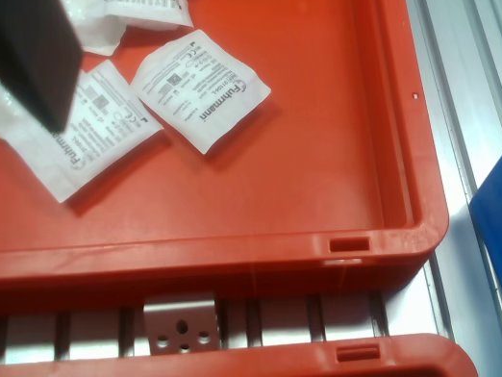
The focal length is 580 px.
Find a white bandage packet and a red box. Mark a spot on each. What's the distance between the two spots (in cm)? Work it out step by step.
White bandage packet: at (190, 83), depth ~ 41.8 cm
Red box: at (319, 198), depth ~ 41.1 cm
Difference across the image ~ 12.3 cm
Depth difference = 41.8 - 41.1 = 0.7 cm
Total distance = sqrt(difference across the image**2 + depth difference**2) = sqrt(12.3**2 + 0.7**2) = 12.3 cm
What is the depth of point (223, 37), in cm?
47.4
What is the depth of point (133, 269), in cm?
30.9
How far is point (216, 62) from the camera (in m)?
0.427
